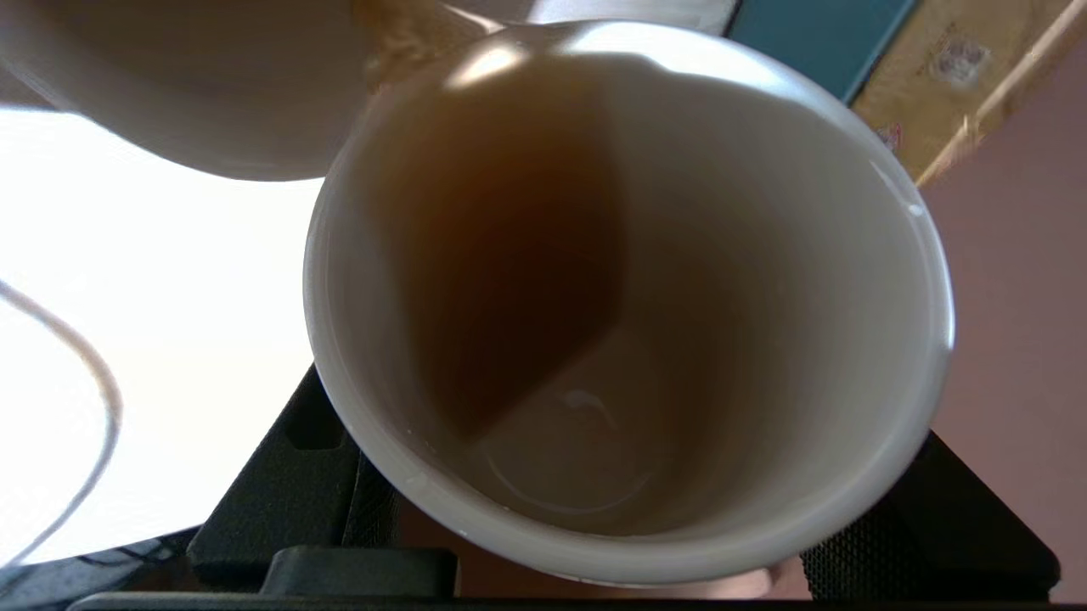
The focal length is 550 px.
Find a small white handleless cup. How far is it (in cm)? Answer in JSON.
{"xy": [627, 306], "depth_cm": 13.7}
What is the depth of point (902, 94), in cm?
28.3
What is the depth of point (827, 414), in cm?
8.1
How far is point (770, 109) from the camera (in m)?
0.08
